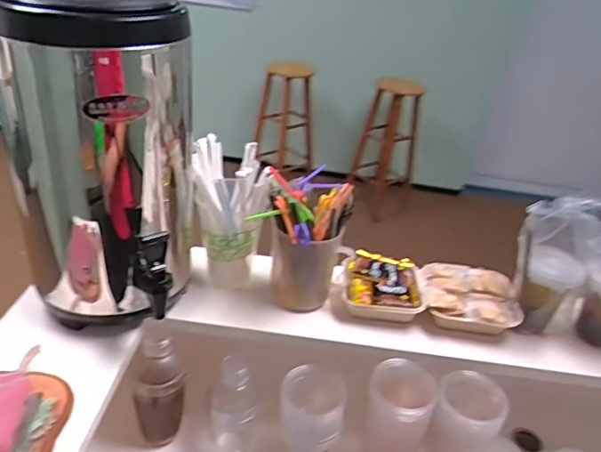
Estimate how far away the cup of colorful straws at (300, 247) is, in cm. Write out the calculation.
Edges: (299, 179), (299, 312)
Actual span: about 21.3 cm
Apparent span = 312 - 179 = 133 px
Focal length: about 510 px
Distance from the camera = focal length * actual span / apparent span = 510 * 21.3 / 133 = 81.7 cm
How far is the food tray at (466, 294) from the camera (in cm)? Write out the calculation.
Edges: (424, 293), (520, 306)
Actual span: about 16.4 cm
Apparent span = sqrt((520 - 424)^2 + (306 - 293)^2) = 97 px
Distance from the camera = focal length * actual span / apparent span = 510 * 16.4 / 97 = 86.2 cm
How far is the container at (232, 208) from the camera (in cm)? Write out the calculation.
Edges: (215, 134), (224, 288)
Actual span: about 25.3 cm
Apparent span = sqrt((224 - 215)^2 + (288 - 134)^2) = 154 px
Distance from the camera = focal length * actual span / apparent span = 510 * 25.3 / 154 = 83.8 cm
